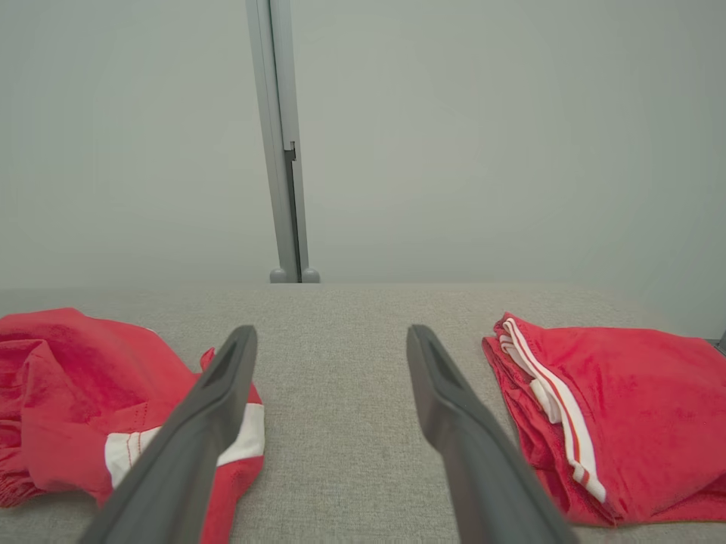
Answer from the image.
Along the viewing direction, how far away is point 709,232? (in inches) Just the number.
31.4

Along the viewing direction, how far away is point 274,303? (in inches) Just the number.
17.3

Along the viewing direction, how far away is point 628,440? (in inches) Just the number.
9.6

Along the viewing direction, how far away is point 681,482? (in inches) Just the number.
8.5

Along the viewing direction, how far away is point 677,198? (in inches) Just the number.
30.3

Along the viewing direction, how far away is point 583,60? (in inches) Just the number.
26.4

